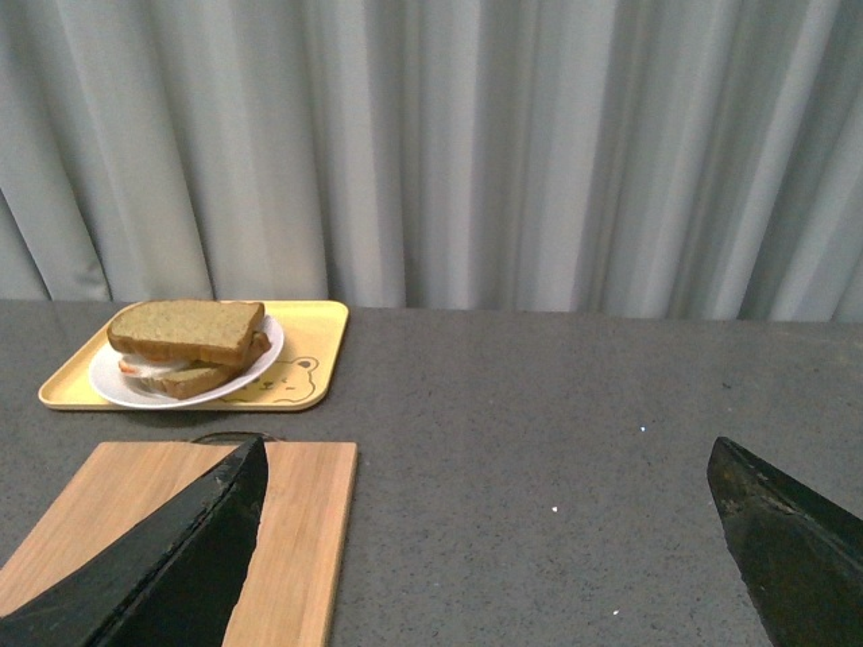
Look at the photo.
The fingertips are 28 centimetres off the table.
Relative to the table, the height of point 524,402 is 0 centimetres.
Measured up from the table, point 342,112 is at 26 centimetres.
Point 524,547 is 0 centimetres above the table.
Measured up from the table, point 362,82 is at 29 centimetres.
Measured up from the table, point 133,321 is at 7 centimetres.
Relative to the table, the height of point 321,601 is 2 centimetres.
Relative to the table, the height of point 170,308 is 7 centimetres.
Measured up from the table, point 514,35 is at 34 centimetres.
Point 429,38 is 33 centimetres above the table.
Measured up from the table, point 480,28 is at 34 centimetres.
